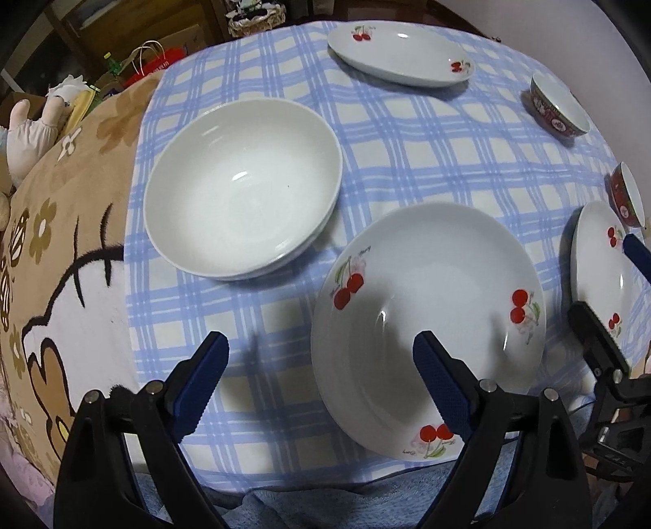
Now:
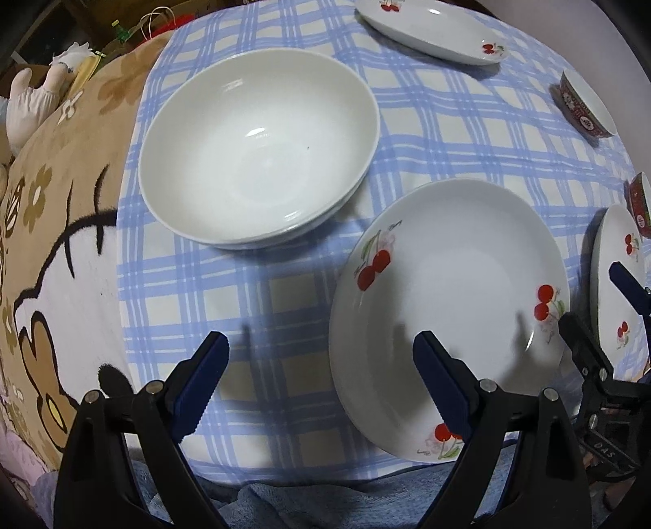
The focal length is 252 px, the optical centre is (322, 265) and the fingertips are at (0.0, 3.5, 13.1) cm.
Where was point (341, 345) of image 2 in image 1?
[324, 358]
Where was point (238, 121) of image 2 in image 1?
[225, 166]
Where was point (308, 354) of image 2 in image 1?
[298, 367]
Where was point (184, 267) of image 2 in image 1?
[186, 296]
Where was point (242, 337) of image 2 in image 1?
[240, 355]
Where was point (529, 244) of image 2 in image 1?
[497, 254]
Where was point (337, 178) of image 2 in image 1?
[311, 212]
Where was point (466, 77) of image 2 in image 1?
[433, 100]
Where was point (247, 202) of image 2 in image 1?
[239, 238]
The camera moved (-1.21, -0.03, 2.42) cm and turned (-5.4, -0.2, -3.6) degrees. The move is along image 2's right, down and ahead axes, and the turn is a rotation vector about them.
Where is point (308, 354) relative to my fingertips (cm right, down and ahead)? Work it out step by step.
Same point in image 1: (298, 367)
Lens distortion: too large to triangulate
Depth ≈ 15.1 cm
Right of the camera ≈ -0.9 cm
Down from the camera ≈ 5.6 cm
From the fingertips = (right, down, depth) − fingertips = (-0.9, 5.6, 15.1) − (0.0, 3.5, 13.1) = (-0.9, 2.1, 2.0) cm
Would closing now pinch that exact spot? no
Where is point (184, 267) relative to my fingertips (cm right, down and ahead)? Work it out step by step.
Same point in image 1: (186, 296)
Lens distortion: too large to triangulate
Depth ≈ 15.9 cm
Right of the camera ≈ -9.8 cm
Down from the camera ≈ 0.1 cm
From the fingertips = (right, down, depth) − fingertips = (-9.8, 0.1, 15.9) − (0.0, 3.5, 13.1) = (-9.8, -3.4, 2.8) cm
Would closing now pinch that exact spot? no
